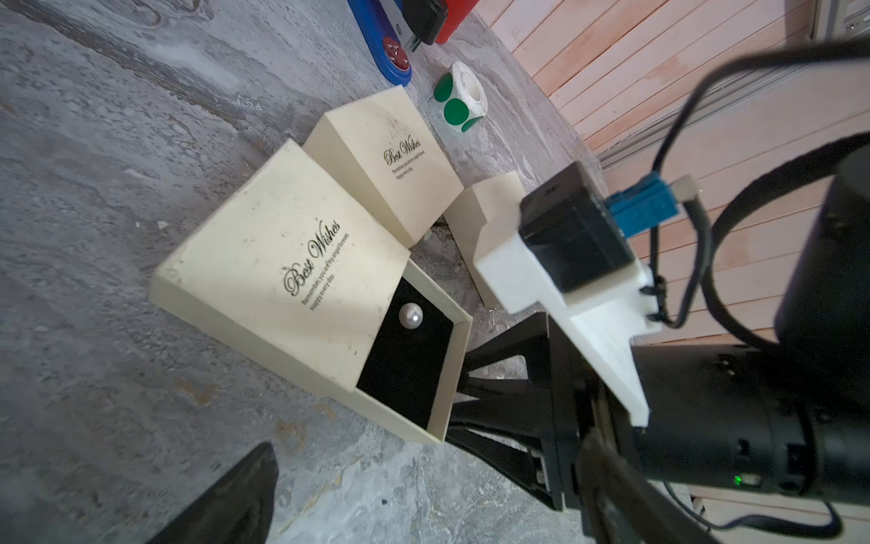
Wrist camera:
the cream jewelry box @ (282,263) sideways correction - 57 mm to the left
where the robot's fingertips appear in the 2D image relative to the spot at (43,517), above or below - above
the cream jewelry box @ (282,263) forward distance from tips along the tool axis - 48 mm
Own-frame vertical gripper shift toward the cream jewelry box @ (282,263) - up
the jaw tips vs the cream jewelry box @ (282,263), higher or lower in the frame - lower
